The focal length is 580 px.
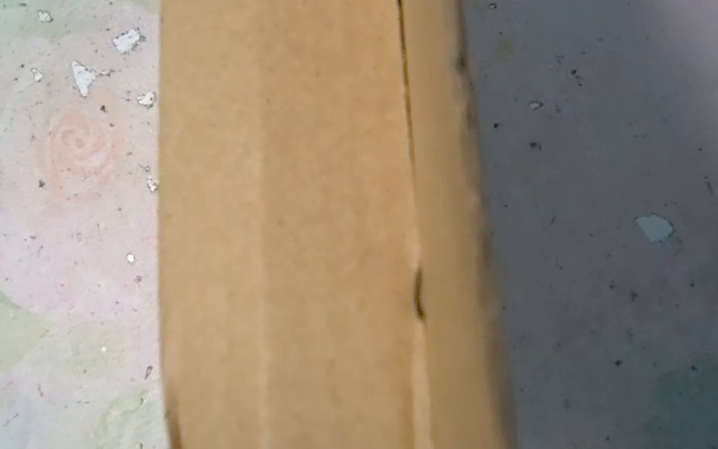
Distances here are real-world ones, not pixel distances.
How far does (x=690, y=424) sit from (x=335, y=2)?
202 mm

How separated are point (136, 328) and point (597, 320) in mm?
172

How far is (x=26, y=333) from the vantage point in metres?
0.224

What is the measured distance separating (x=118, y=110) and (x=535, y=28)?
7.01 inches

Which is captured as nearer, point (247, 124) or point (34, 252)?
point (247, 124)

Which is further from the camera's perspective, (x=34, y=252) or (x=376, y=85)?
(x=34, y=252)

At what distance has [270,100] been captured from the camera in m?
0.083

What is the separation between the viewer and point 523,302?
0.742ft

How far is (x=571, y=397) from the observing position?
0.222 m

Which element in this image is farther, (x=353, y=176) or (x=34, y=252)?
(x=34, y=252)

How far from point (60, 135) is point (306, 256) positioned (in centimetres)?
20.2

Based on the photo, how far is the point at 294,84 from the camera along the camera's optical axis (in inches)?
3.24

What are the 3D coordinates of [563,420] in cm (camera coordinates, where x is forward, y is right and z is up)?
(22.1, 7.0, -6.3)

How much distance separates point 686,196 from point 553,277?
5.8cm

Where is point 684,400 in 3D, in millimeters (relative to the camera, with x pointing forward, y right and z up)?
(222, 112, -55)

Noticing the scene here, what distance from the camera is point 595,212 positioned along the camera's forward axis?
0.231m

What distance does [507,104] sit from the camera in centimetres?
23.8

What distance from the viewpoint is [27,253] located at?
0.228m

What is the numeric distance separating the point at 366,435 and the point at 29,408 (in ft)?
0.650

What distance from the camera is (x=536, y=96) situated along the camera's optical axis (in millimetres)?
238

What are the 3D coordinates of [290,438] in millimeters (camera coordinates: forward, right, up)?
(75, -9, -24)
